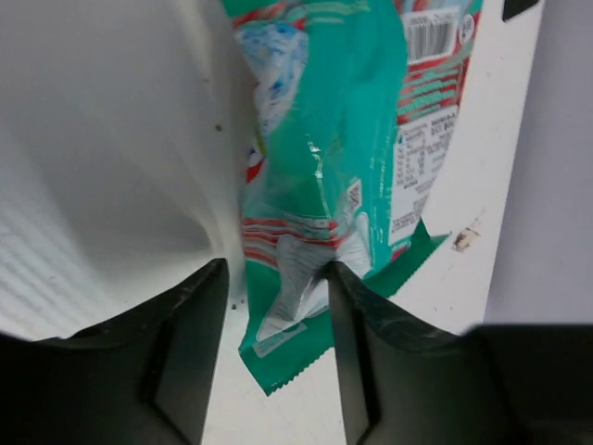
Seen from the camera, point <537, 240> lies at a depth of 306 millimetres.
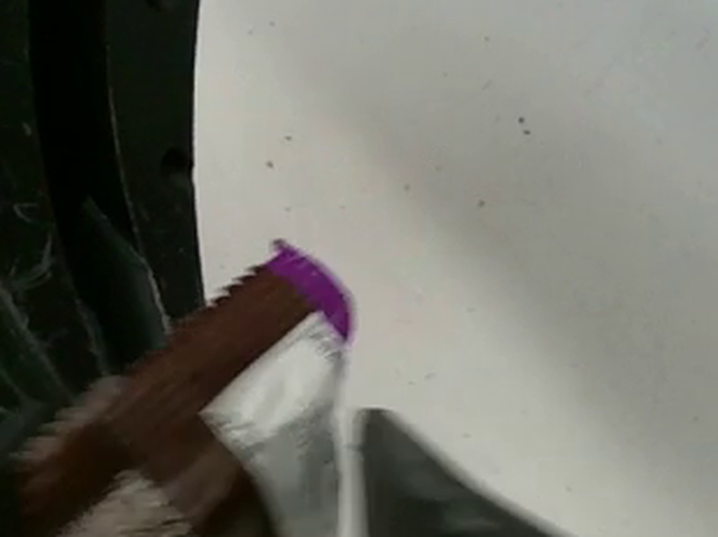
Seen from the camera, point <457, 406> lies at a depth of 514 millimetres.
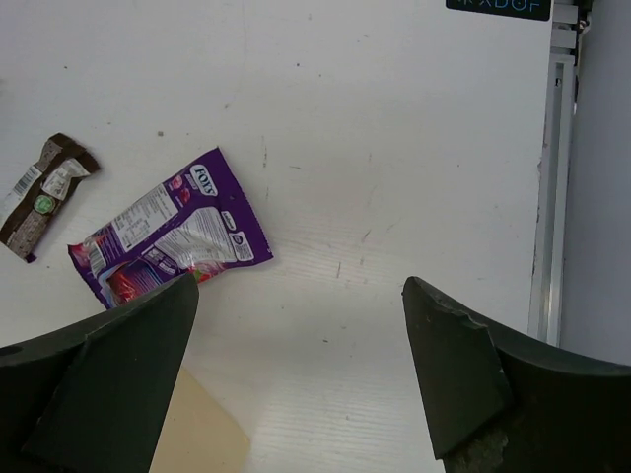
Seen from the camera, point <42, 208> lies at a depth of 368 millimetres.
